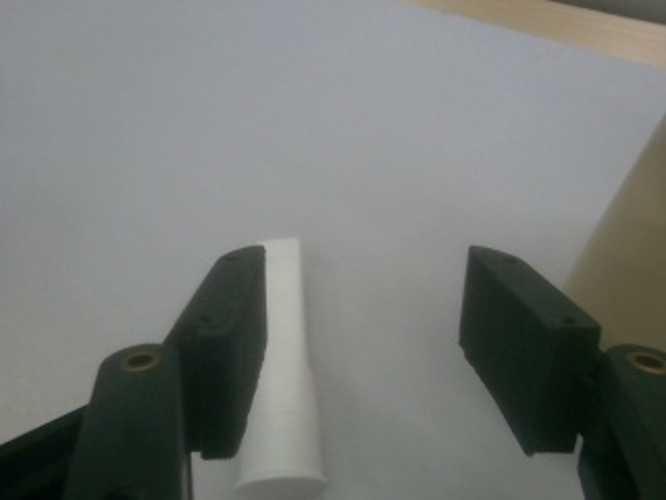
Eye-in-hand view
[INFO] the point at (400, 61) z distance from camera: 28.6 centimetres.
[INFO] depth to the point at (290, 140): 24.6 centimetres.
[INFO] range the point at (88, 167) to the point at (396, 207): 16.9 centimetres.
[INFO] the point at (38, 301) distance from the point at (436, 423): 17.1 centimetres.
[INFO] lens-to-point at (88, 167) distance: 24.5 centimetres.
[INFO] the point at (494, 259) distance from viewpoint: 9.4 centimetres.
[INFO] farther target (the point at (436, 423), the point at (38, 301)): The point at (38, 301).
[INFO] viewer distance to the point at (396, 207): 21.1 centimetres.
